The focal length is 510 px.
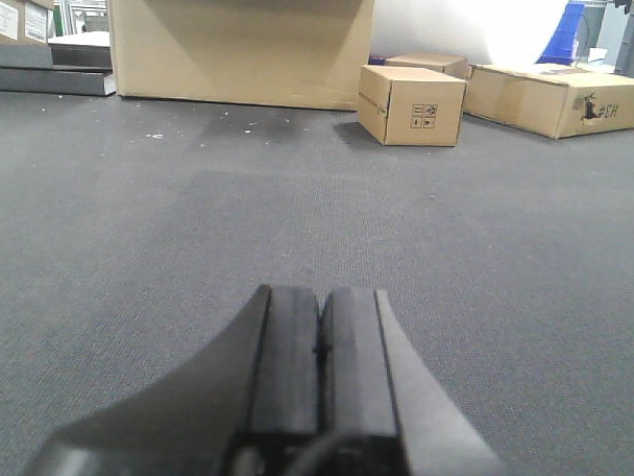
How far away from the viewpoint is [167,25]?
0.839 metres

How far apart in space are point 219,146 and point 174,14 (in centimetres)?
30.4

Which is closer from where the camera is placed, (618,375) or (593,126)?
(618,375)

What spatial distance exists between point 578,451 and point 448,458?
240mm

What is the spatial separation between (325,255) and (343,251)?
0.058ft

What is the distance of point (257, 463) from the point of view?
7.2 cm

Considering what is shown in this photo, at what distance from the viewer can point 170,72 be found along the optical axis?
0.870 m

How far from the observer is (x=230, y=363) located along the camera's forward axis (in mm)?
87

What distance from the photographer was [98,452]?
0.202 ft

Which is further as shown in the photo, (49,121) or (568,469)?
(49,121)

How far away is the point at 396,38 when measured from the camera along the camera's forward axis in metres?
1.054

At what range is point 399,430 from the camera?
0.074 meters

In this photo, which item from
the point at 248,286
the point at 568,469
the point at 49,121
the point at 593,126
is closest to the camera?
the point at 568,469

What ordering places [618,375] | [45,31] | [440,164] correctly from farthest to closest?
[45,31]
[440,164]
[618,375]

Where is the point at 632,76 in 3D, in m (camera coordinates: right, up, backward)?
(0.689, 0.353, -1.133)

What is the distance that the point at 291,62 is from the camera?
88.2cm

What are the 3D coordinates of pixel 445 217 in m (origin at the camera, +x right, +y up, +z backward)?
(0.129, 0.021, -0.520)

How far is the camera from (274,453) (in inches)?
2.98

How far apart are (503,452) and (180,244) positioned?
0.924 feet

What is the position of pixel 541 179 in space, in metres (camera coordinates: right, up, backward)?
(0.279, 0.074, -0.647)

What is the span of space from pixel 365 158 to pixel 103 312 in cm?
42.5

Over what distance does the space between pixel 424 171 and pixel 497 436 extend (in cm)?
41.8
